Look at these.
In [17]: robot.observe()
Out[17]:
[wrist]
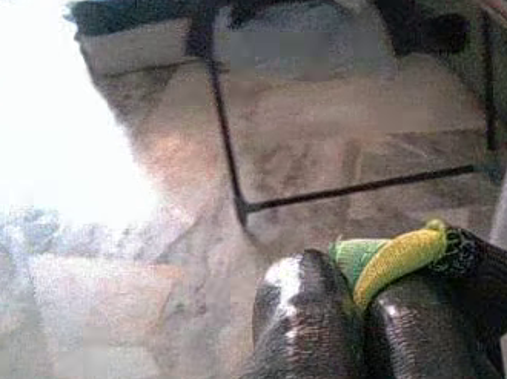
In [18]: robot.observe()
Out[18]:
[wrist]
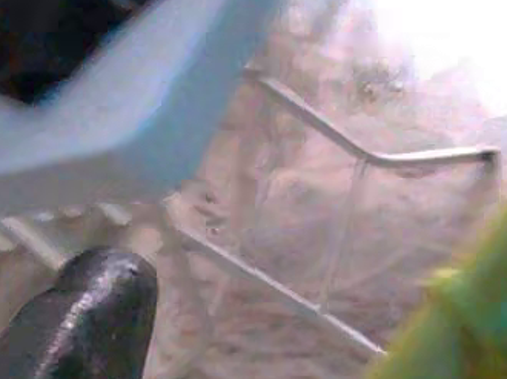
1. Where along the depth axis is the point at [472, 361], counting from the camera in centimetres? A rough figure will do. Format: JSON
{"estimate_cm": 11}
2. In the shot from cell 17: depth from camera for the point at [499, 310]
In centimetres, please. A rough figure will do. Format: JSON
{"estimate_cm": 8}
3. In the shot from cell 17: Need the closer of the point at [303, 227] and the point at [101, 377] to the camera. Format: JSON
{"estimate": "point at [101, 377]"}
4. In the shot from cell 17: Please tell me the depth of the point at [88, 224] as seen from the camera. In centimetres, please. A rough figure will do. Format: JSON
{"estimate_cm": 136}
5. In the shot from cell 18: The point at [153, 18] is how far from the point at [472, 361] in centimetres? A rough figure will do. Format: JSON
{"estimate_cm": 37}
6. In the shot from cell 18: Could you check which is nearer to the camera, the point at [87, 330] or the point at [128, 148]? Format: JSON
{"estimate": "point at [87, 330]"}
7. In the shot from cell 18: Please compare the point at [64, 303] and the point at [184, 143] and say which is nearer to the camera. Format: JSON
{"estimate": "point at [64, 303]"}
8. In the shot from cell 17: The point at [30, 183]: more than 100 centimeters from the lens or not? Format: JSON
{"estimate": true}
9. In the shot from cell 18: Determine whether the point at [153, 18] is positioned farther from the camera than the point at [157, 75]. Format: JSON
{"estimate": true}
